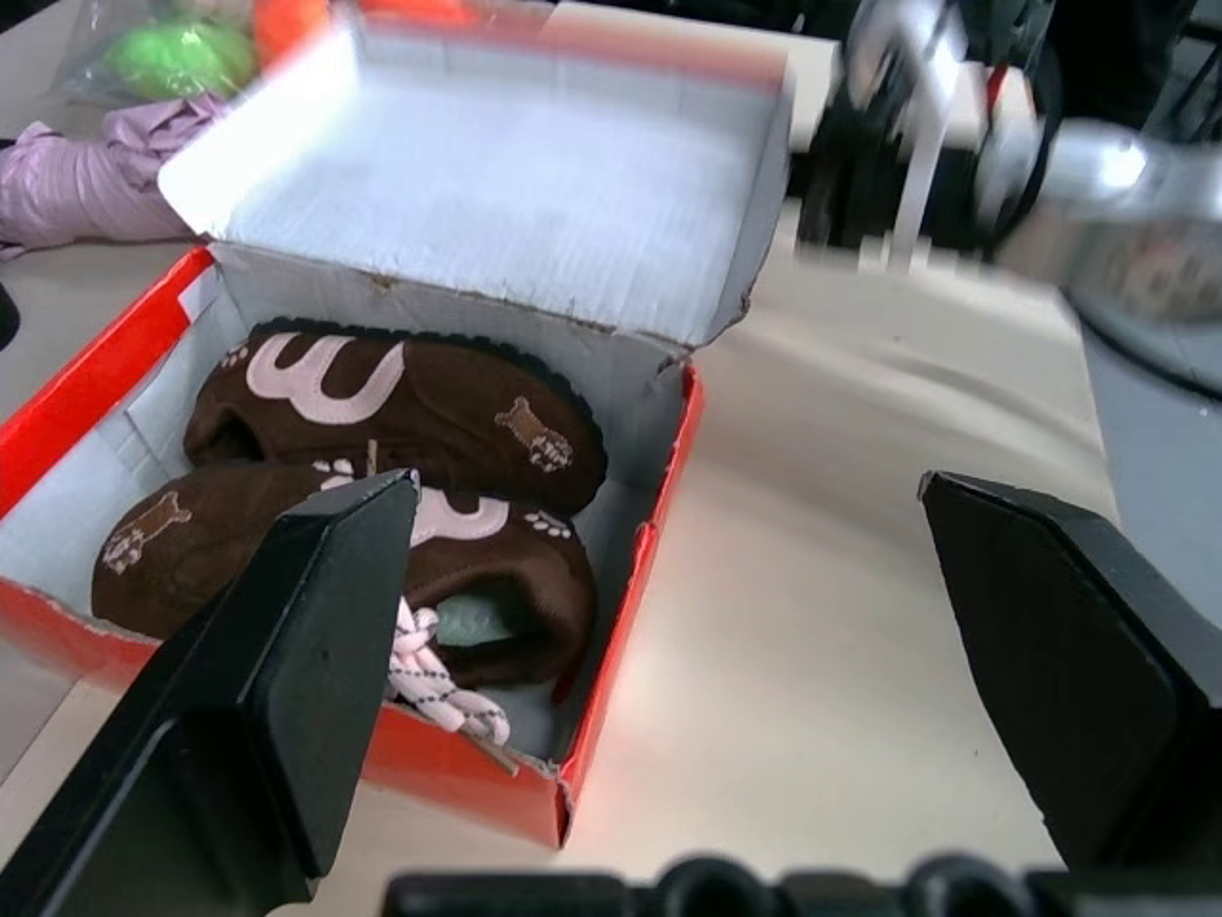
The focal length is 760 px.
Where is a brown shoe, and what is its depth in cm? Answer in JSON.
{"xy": [464, 411], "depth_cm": 23.5}
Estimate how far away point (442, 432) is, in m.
0.23
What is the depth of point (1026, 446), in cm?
33.3
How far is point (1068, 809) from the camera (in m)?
0.07
